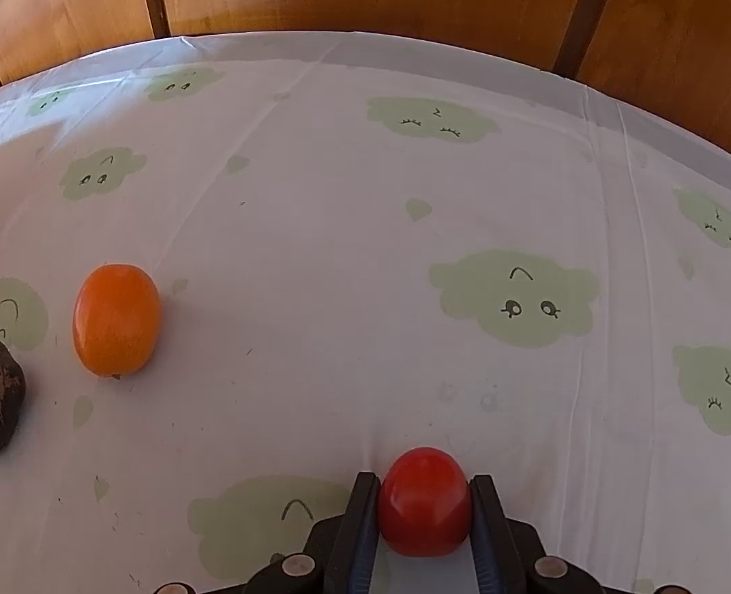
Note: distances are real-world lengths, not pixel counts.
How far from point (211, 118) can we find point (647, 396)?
0.856 ft

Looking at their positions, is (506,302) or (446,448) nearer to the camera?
(446,448)

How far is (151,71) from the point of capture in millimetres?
270

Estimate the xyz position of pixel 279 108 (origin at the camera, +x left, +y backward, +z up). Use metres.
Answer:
(0.052, -0.222, 0.110)

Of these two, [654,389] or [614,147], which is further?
[614,147]

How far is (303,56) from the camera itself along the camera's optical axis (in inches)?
10.26

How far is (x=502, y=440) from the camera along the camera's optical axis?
0.12 meters

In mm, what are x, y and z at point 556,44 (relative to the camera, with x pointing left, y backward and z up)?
(-136, -261, 206)

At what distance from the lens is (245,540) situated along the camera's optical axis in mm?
107

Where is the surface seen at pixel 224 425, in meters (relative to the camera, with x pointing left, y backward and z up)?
(0.047, -0.126, -0.040)

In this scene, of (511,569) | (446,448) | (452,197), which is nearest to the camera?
(511,569)

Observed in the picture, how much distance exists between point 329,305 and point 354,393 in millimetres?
34

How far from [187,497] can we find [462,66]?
0.29 m

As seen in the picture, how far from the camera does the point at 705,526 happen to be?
10.0 centimetres

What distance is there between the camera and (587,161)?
0.20m

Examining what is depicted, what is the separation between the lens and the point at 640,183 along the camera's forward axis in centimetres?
19.8

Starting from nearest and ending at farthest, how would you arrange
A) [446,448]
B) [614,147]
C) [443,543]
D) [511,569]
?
[511,569] → [443,543] → [446,448] → [614,147]

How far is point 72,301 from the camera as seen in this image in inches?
6.12

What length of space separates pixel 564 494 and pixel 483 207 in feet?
0.40

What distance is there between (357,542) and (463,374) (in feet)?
0.23

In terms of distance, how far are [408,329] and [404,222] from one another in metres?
0.05

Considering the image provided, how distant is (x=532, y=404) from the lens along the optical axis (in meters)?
0.13

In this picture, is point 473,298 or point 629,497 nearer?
point 629,497
